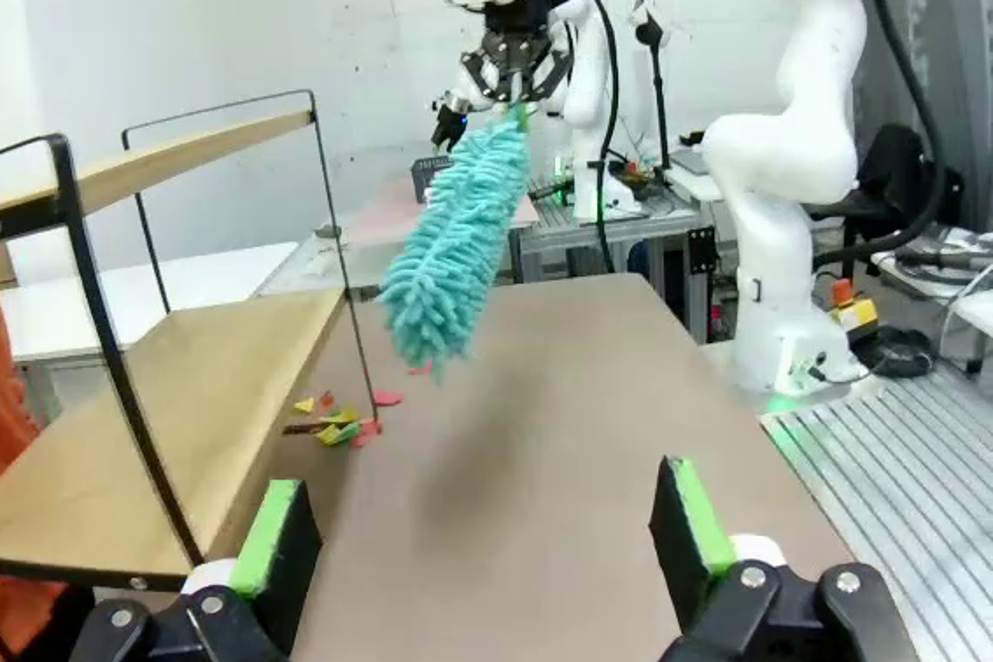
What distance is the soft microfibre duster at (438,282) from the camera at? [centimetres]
Looks like 47 centimetres.

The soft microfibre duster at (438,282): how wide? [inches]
Best guess: 3 inches.

